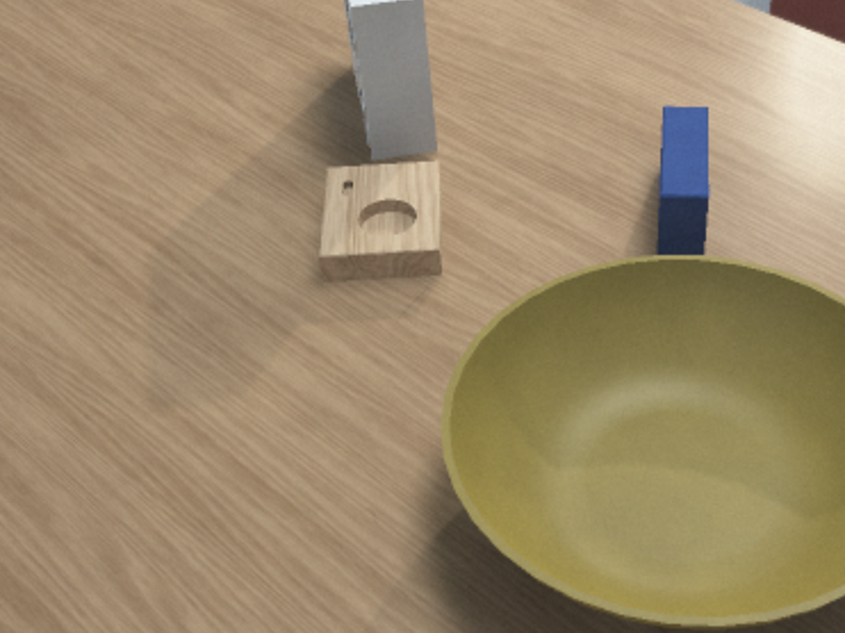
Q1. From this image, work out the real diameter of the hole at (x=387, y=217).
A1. About 26 mm.

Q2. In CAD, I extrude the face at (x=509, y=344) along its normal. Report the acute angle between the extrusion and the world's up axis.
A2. About 58 deg.

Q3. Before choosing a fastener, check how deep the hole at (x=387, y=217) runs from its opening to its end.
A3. About 7 mm.

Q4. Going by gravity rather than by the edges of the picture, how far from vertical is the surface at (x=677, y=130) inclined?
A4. About 90 deg.

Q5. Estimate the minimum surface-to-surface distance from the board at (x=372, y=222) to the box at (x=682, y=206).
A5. About 93 mm.

